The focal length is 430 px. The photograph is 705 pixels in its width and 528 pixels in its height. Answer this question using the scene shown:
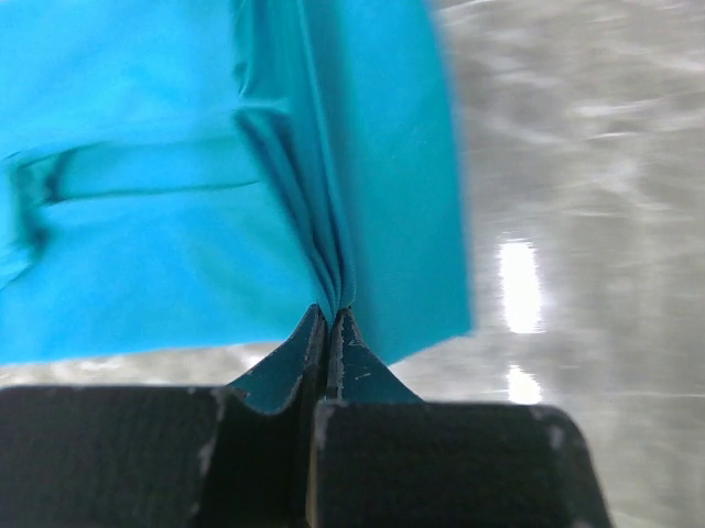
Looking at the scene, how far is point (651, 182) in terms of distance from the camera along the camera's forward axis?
22.7 cm

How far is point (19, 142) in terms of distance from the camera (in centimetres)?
24.9

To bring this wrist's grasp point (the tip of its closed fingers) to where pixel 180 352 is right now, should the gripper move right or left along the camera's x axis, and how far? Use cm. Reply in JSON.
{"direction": "left", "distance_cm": 10.1}

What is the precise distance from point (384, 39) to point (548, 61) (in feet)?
0.291

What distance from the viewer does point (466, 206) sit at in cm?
23.9

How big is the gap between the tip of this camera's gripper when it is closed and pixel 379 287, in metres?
0.073

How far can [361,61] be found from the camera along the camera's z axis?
0.690 feet

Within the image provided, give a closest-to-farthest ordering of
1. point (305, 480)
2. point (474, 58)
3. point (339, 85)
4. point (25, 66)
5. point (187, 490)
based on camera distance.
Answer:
point (187, 490) → point (305, 480) → point (339, 85) → point (474, 58) → point (25, 66)

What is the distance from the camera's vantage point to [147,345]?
10.59 inches

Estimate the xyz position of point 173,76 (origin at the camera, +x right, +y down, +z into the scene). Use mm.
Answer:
(-102, -109, 245)

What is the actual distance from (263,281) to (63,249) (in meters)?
0.128

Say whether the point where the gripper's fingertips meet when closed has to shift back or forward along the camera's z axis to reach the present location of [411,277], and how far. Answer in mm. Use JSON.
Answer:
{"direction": "forward", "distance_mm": 78}

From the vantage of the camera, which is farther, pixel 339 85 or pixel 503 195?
pixel 503 195

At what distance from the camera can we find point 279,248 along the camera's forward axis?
0.817ft

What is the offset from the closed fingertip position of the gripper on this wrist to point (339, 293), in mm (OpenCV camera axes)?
(2, -8, 4)

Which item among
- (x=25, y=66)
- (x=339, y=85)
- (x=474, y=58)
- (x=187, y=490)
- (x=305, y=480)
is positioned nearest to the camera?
(x=187, y=490)

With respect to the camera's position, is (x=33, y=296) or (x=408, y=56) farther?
(x=33, y=296)

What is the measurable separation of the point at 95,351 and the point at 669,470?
350mm

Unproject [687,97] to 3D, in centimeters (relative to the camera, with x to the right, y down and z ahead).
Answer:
(17.4, -8.8, 22.1)

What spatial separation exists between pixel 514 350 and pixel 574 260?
0.197 feet

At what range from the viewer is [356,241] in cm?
21.2

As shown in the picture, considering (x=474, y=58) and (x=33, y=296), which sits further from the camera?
(x=33, y=296)

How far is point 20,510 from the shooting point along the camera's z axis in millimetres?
29

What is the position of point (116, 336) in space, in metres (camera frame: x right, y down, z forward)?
(-0.148, 0.044, 0.269)

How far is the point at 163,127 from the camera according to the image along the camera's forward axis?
248 millimetres

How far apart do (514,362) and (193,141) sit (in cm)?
22.5

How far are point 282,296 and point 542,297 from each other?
0.147 meters
